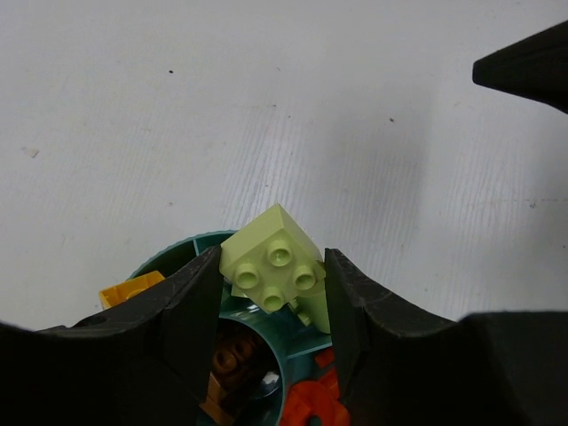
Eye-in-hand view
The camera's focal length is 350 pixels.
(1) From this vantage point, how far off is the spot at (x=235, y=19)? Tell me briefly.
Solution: 13.0 in from the camera.
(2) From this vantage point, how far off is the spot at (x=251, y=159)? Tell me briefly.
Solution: 11.7 in from the camera.
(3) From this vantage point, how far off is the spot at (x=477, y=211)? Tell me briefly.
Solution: 10.8 in from the camera.
